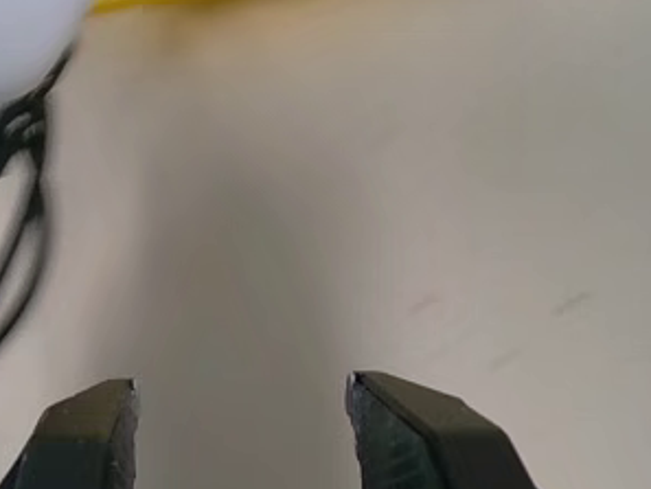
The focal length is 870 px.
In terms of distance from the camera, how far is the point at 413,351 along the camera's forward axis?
0.710ft

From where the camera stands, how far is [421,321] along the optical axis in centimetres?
22.0

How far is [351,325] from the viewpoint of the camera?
229mm

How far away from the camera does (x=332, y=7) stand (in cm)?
29.6

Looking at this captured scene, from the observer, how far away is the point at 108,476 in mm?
69

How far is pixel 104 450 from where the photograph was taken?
0.072 m
